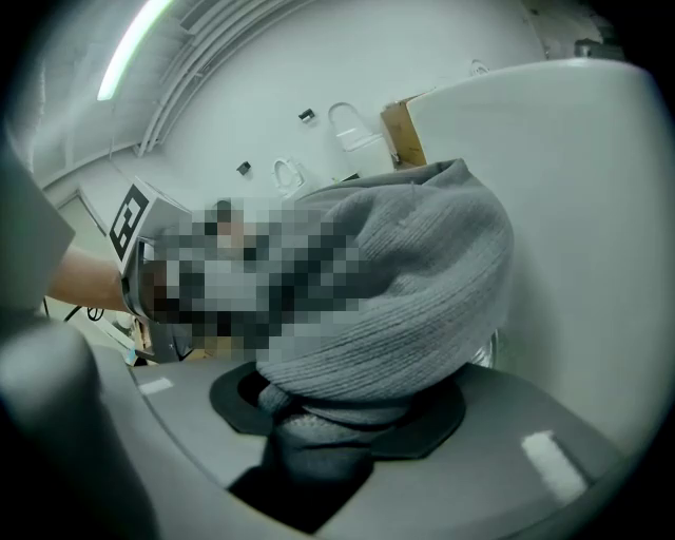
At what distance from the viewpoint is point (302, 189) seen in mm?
1629

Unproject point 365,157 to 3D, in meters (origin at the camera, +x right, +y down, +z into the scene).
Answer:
(0.249, -0.981, 1.309)

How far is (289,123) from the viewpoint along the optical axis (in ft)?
5.04

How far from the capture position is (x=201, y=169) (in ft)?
5.80

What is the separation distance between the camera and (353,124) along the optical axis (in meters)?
1.43

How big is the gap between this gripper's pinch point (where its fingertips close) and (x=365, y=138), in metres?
1.95

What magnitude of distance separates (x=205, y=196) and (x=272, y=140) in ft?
4.84

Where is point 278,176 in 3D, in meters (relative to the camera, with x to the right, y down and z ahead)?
(-0.711, -1.036, 1.701)

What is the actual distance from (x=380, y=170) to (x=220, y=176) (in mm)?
2254

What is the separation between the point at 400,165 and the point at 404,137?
0.34 metres

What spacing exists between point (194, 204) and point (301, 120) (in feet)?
7.05

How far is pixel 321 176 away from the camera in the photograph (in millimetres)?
1991

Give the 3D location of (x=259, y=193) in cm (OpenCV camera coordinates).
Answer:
(-116.2, -103.5, 211.0)

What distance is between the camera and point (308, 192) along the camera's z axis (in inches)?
69.95

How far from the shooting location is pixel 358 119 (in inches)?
54.81

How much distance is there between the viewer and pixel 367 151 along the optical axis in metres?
1.24

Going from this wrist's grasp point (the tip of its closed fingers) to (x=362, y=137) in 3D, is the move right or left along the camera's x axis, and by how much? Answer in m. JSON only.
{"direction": "right", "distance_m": 0.270}

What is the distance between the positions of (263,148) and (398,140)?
167.6cm

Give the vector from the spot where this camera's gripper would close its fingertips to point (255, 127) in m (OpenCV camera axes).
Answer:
(-1.046, -1.789, 1.412)

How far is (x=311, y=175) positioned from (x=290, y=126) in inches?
27.38

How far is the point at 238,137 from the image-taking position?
1.58 m
